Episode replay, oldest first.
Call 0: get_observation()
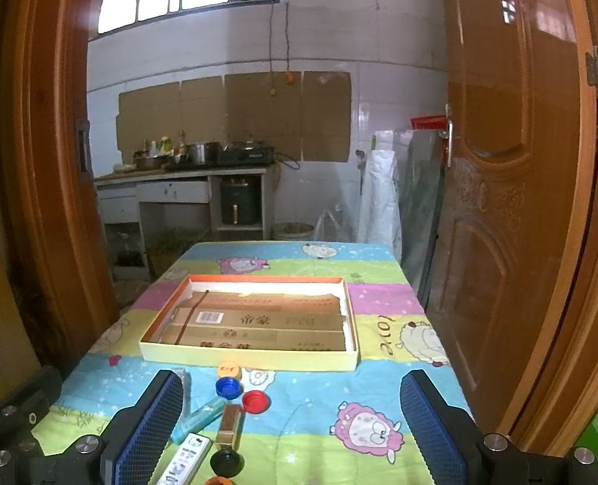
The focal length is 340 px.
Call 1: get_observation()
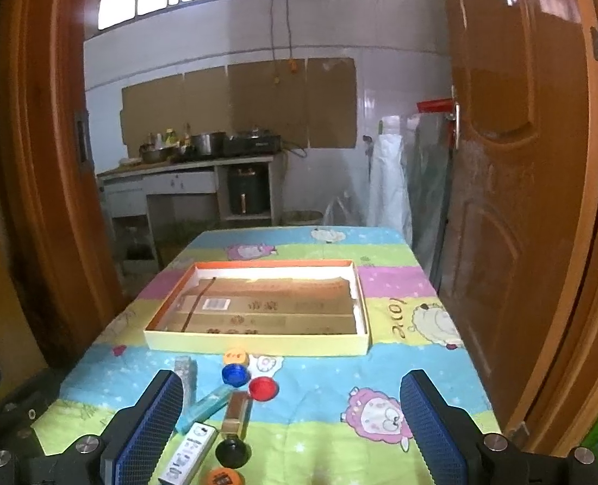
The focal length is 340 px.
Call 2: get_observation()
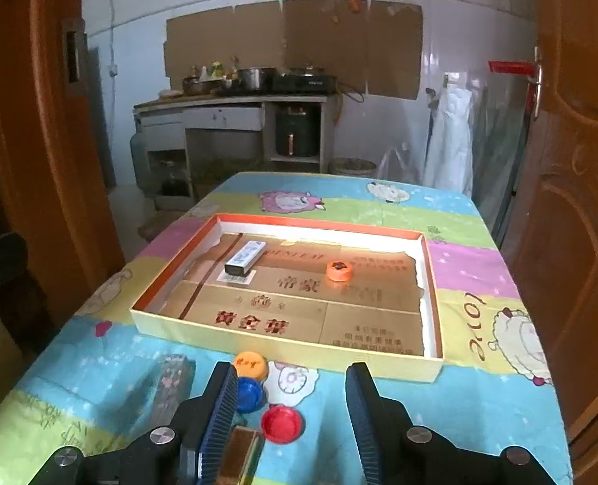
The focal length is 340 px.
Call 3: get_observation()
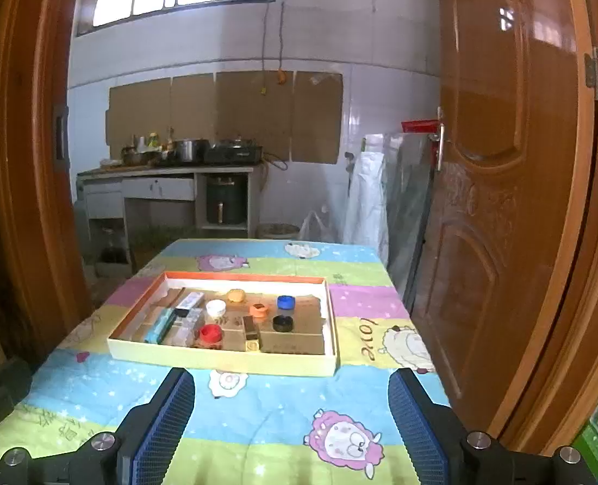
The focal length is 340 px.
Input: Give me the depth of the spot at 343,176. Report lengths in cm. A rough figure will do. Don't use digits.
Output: Two hundred thirty-three centimetres
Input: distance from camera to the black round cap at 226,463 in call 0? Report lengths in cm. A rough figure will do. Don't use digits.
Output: Twenty-six centimetres
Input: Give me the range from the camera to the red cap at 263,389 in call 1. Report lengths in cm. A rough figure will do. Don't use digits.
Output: Thirty-four centimetres
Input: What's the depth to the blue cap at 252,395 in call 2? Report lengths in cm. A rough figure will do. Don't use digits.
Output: Twenty-four centimetres
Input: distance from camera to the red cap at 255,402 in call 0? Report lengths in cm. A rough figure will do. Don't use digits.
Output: Thirty-five centimetres
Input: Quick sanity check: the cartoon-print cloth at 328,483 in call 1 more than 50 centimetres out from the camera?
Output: Nope
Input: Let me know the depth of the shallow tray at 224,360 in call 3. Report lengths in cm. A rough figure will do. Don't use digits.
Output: Thirty-seven centimetres
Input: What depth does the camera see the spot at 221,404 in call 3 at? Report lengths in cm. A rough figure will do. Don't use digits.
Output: Thirty-three centimetres
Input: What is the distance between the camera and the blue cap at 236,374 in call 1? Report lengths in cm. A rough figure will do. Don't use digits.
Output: Thirty-six centimetres
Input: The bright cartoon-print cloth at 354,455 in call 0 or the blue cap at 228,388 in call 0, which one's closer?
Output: The bright cartoon-print cloth
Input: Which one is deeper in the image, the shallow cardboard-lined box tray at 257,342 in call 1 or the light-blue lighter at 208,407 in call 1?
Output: The shallow cardboard-lined box tray
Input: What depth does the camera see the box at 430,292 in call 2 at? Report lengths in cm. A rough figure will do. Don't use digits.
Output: Thirty-four centimetres
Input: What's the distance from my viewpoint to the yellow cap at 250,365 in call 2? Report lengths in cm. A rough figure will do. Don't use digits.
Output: Twenty-seven centimetres
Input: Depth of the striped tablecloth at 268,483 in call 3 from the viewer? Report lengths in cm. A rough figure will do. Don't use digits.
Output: Twenty-four centimetres
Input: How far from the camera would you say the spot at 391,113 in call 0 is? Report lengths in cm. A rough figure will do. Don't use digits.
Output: Two hundred twenty-one centimetres
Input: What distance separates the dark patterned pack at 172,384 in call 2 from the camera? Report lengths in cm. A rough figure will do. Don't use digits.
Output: Twenty-four centimetres
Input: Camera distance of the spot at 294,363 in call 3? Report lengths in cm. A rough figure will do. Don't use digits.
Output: Thirty-seven centimetres
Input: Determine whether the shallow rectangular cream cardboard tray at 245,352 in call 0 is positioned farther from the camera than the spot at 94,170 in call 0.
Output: Nope
